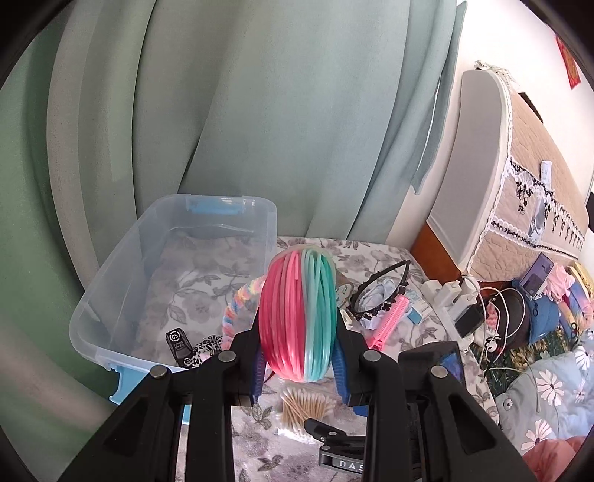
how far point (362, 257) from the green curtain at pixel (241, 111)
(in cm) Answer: 42.8cm.
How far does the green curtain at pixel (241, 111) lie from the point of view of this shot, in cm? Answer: 31.6cm.
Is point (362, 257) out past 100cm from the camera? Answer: No.
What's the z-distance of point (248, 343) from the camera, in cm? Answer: 8.9cm.
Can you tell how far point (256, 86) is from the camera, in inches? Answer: 11.4in.
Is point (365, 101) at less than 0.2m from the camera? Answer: No.
